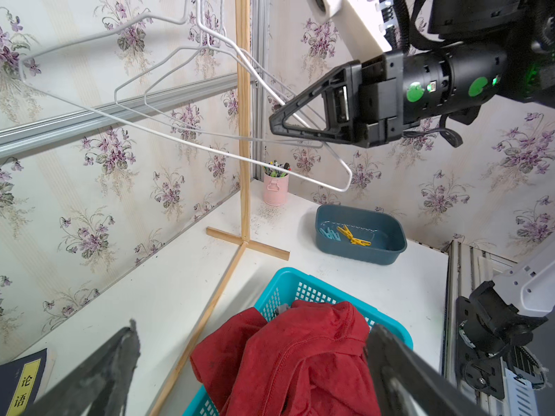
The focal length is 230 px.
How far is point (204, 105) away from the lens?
69.9 centimetres

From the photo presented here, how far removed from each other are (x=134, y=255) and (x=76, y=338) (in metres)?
0.215

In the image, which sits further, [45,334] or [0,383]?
[45,334]

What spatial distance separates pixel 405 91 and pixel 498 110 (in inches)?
23.66

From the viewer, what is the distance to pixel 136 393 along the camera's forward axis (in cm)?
40.6

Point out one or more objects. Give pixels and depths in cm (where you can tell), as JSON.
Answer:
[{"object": "dark red t-shirt", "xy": [302, 356], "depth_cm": 29.8}, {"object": "dark teal tub", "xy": [392, 248]}]

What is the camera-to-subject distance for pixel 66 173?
0.427m

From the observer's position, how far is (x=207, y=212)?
86.1 cm

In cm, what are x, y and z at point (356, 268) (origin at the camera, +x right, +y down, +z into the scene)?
(21.4, 15.8, 68.3)

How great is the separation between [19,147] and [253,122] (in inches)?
28.36

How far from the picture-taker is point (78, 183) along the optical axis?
451mm

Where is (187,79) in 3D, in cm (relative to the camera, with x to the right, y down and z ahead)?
(-25.2, -33.1, 61.5)

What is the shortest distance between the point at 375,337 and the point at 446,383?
2.6 centimetres

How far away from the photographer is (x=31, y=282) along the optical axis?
42.2 centimetres

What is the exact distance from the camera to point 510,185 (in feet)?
2.197

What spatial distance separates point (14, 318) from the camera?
413 millimetres

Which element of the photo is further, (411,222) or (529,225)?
(411,222)
